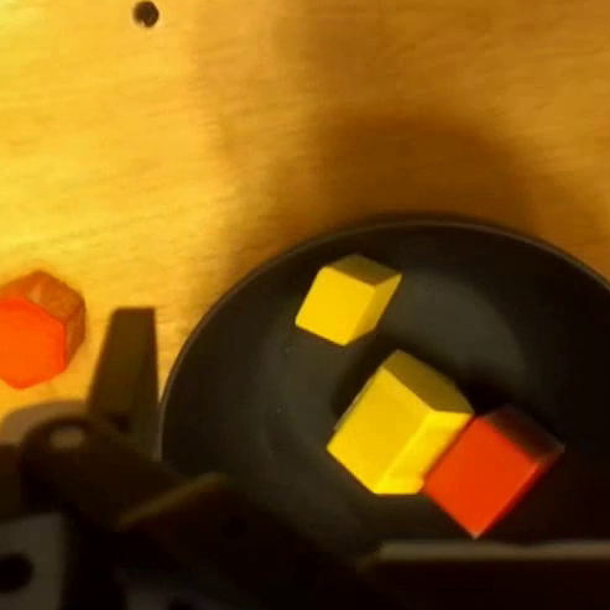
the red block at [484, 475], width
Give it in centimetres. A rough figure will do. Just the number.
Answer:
3
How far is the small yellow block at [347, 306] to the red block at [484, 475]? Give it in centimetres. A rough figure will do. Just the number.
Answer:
8
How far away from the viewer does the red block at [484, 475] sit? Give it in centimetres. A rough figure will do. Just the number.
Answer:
32
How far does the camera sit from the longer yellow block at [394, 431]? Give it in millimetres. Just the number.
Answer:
318
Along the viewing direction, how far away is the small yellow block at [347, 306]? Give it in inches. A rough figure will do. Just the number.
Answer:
12
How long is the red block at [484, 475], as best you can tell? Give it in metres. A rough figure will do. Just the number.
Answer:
0.05
